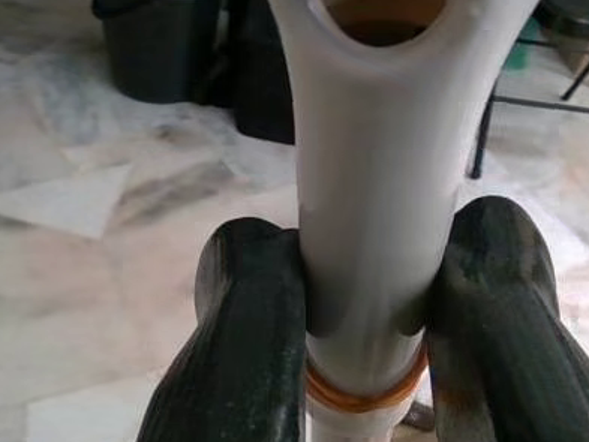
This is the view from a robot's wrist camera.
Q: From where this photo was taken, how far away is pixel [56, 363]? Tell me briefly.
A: The depth of pixel [56, 363] is 88.5 centimetres.
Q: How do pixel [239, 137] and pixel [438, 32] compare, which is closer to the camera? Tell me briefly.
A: Of the two, pixel [239, 137] and pixel [438, 32], the one nearest the camera is pixel [438, 32].
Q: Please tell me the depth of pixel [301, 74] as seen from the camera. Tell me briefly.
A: Pixel [301, 74] is at a depth of 6.7 centimetres.
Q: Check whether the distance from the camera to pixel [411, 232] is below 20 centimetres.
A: yes
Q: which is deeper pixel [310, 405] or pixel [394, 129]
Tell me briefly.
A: Of pixel [310, 405] and pixel [394, 129], the one with the larger depth is pixel [310, 405].
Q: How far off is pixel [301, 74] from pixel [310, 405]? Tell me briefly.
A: The distance separating pixel [310, 405] and pixel [301, 74] is roughly 6.7 centimetres.
